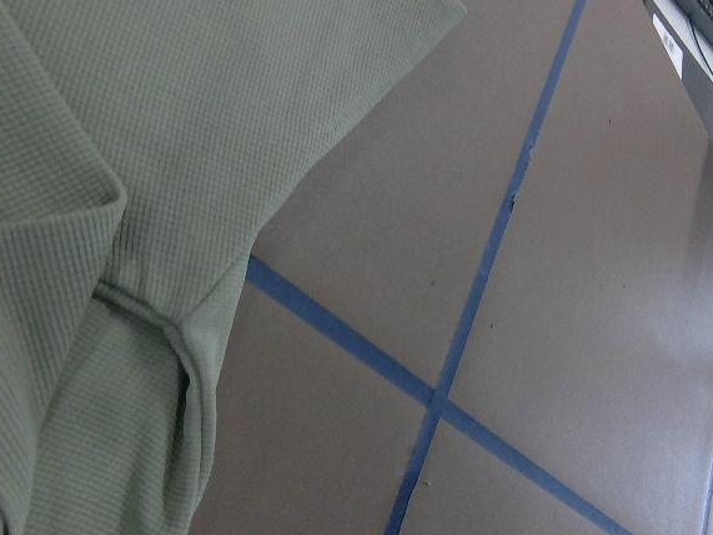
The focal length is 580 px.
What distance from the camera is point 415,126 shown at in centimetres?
30.0

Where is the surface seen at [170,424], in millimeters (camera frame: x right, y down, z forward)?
(-63, 53, 197)

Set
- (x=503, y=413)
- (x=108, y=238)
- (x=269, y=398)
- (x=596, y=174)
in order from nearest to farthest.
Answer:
1. (x=108, y=238)
2. (x=269, y=398)
3. (x=503, y=413)
4. (x=596, y=174)

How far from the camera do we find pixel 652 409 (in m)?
0.469

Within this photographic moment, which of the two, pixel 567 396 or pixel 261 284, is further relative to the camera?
pixel 567 396

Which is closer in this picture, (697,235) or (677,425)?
(677,425)

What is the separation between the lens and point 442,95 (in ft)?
1.035

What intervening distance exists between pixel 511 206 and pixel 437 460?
157 mm

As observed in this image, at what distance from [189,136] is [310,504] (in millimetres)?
154

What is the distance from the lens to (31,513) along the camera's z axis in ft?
0.563

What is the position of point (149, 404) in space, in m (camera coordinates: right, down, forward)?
(-0.069, 0.046, 0.194)

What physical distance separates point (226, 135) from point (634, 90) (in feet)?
1.302

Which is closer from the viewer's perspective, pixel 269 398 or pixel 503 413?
pixel 269 398

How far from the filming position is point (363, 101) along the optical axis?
26.1 cm

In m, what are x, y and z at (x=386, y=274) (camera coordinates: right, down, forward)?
(0.014, 0.003, 0.280)

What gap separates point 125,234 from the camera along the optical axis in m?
0.192

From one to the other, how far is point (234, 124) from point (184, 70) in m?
0.025

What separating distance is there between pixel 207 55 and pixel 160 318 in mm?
99

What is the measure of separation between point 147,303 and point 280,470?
90 millimetres

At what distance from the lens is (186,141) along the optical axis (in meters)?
0.207

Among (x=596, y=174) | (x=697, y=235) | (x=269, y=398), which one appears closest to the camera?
(x=269, y=398)

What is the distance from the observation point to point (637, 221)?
471mm

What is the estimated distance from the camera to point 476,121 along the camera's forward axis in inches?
13.14
